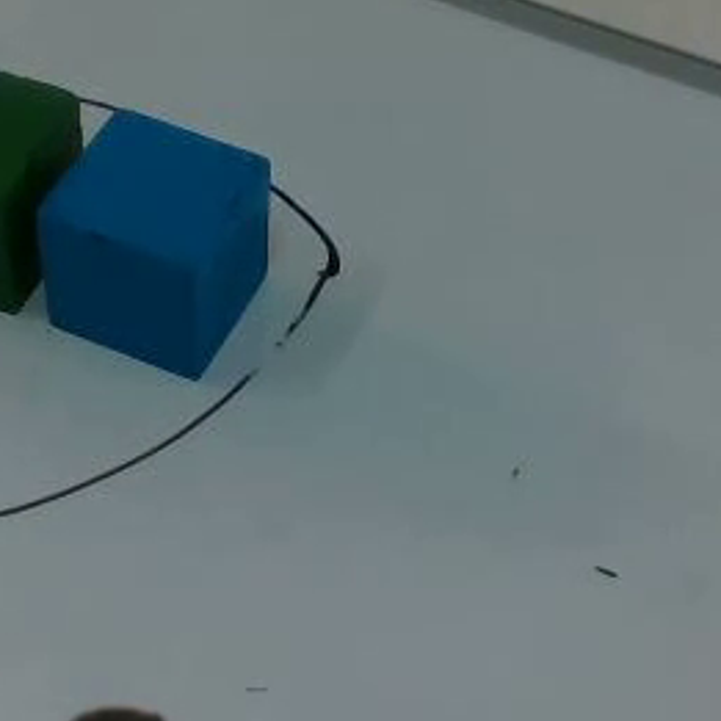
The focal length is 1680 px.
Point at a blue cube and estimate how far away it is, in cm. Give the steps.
Location: (156, 225)
Edge pixels: (112, 346), (191, 134)
Span in the image = √((191 - 112)² + (346 - 134)²) = 226 px
Actual span ≈ 6.5 cm
Depth = focal length × actual span / span in the image = 1680 × 6.5 / 226 = 48.3 cm
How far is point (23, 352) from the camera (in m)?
0.495
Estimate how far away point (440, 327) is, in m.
0.504
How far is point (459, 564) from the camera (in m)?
0.449
